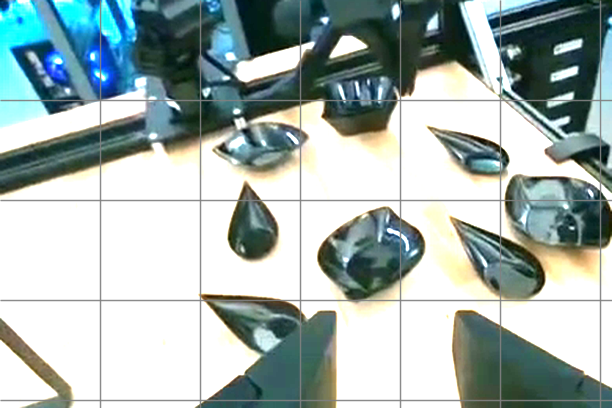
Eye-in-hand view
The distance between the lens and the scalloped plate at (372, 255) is forty-two centimetres.
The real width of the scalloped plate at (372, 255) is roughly eight centimetres.
